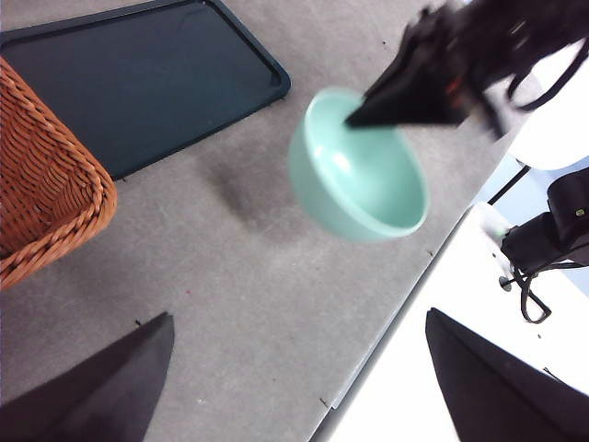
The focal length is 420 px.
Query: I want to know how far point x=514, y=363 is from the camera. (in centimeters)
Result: 8.9 cm
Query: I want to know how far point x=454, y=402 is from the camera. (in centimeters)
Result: 10.4 cm
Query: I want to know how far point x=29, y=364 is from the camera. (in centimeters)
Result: 26.7 cm
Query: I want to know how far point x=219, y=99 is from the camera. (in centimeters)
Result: 44.0 cm
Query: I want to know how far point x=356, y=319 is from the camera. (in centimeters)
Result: 39.4 cm
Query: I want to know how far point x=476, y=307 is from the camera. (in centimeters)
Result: 47.3 cm
